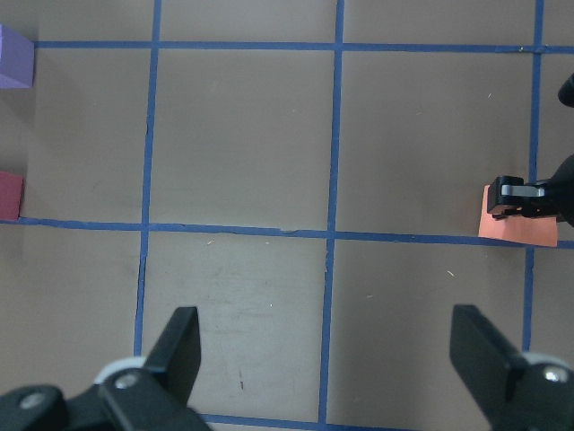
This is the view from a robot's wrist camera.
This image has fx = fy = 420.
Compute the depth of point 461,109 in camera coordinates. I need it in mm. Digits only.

518

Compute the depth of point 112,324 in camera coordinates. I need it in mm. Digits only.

544

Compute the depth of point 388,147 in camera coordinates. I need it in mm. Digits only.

524

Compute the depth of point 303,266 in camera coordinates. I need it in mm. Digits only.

527

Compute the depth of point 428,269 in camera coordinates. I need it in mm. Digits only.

516

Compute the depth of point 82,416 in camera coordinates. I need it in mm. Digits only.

95

